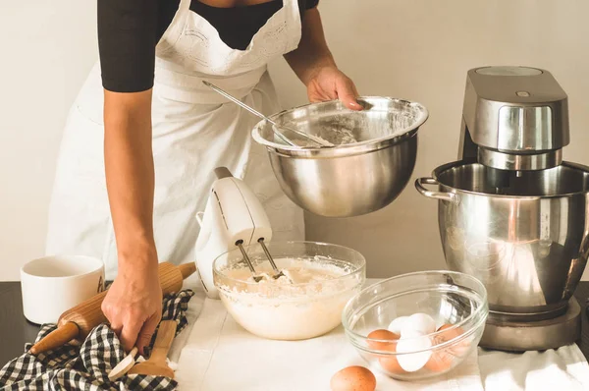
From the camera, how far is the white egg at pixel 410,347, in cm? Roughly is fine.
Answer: 169 centimeters.
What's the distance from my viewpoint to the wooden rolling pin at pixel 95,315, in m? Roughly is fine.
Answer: 1.84 meters.
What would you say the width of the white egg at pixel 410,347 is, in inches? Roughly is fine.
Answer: 2 inches.
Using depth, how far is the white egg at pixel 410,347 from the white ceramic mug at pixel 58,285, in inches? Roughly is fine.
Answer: 22 inches.
